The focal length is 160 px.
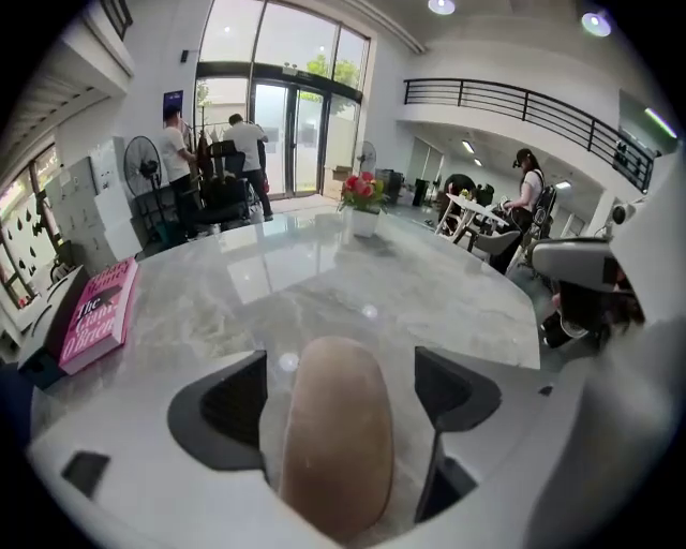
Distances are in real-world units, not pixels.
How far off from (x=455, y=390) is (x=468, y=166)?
21.963 ft

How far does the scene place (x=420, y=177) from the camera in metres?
5.139

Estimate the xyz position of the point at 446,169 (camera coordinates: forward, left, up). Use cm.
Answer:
(457.8, -362.6, 369.2)

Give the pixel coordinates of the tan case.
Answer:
(334, 429)

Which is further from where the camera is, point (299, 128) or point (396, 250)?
point (299, 128)

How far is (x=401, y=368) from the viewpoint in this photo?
16.8cm

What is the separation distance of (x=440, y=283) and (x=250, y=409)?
0.344 metres

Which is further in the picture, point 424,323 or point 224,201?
point 224,201

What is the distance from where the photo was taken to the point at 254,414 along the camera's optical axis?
73 millimetres

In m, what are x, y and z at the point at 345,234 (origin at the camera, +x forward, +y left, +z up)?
(0.416, -0.005, 0.104)

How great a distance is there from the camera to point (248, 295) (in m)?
0.223

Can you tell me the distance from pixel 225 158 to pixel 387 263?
221.2 centimetres

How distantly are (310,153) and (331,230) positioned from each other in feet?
12.296

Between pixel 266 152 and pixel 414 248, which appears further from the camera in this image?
pixel 266 152

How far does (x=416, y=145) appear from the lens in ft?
13.913

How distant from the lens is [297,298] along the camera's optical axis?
0.763 ft

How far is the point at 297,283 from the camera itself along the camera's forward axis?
0.256 m

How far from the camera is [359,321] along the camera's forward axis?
21.4 cm
